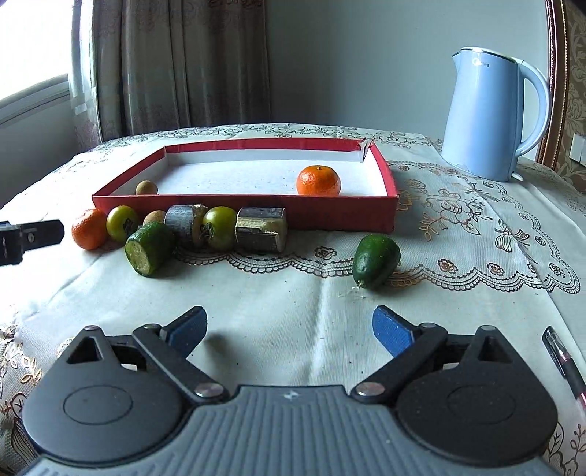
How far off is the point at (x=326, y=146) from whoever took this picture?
14.7 in.
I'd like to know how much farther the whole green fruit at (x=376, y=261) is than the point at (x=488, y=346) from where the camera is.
4.0 in.
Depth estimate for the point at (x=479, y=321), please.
5.9 in.
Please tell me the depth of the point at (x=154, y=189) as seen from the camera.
11.1 in.
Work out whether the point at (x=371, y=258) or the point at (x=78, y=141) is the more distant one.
The point at (x=78, y=141).
